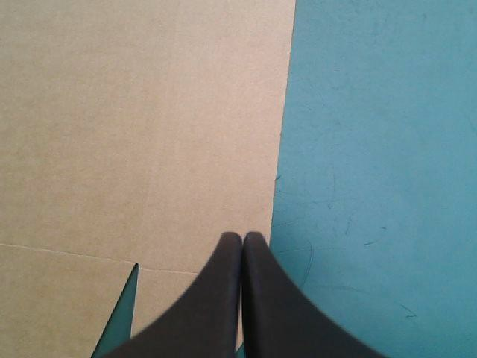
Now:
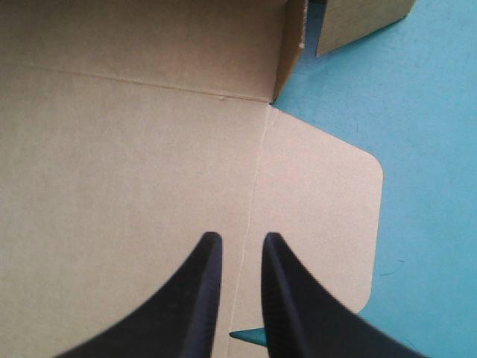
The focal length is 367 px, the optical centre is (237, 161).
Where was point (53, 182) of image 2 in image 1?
[33, 197]
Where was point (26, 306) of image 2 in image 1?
[22, 320]
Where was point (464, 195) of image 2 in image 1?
[436, 155]
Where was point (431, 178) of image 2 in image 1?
[401, 143]
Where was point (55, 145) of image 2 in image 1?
[31, 161]
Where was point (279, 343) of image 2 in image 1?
on the gripper
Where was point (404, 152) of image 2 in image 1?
[372, 121]
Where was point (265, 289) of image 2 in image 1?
on the gripper
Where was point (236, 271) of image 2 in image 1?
hidden
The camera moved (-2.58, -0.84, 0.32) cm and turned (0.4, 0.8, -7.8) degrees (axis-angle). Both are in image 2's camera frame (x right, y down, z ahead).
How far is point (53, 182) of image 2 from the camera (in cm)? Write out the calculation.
In image 1: (33, 197)
Lens distortion: small
Corrected for the turn = (33, 197) rotated by (-0.4, -0.8, 7.8) degrees = (23, 171)
Parallax in x = 23 - 53 = -30 px
Pixels from centre = 23 - 237 = -214 px
Depth = (focal length * move right - pixels from centre * move ahead) / parallax = (367 * (-2.58) - (-214) * 0.32) / (-30) = (-946.86 - (-68.48)) / (-30) = -878.38 / (-30) = 29.3 cm
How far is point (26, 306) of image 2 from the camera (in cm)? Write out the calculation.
In image 1: (22, 320)
Lens distortion: small
Corrected for the turn = (22, 320) rotated by (-0.4, -0.8, 7.8) degrees = (-6, 293)
Parallax in x = -6 - 26 = -32 px
Pixels from centre = -6 - 237 = -243 px
Depth = (focal length * move right - pixels from centre * move ahead) / parallax = (367 * (-2.58) - (-243) * 0.32) / (-32) = (-946.86 - (-77.76)) / (-32) = -869.1 / (-32) = 27.2 cm
